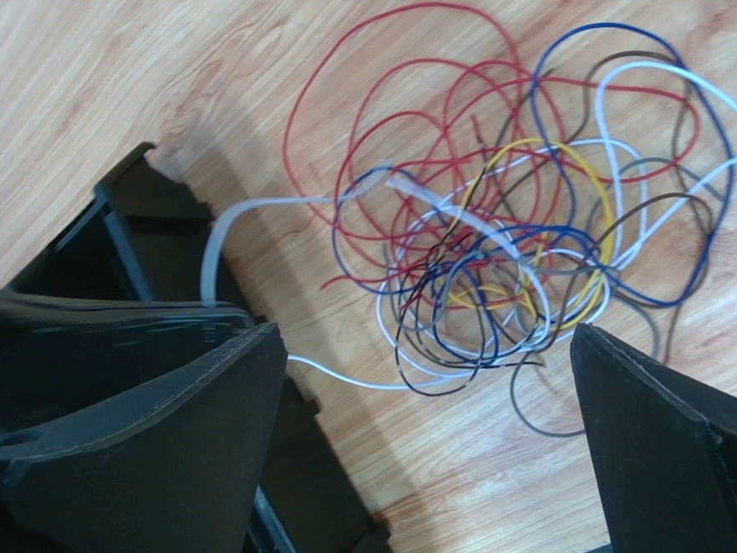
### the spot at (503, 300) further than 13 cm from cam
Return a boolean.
true

